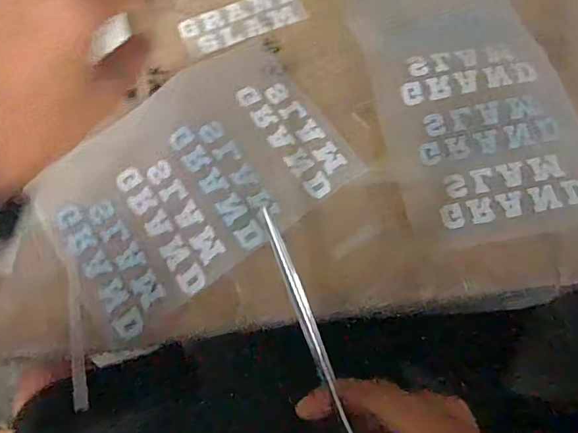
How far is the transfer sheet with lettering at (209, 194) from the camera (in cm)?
29.4
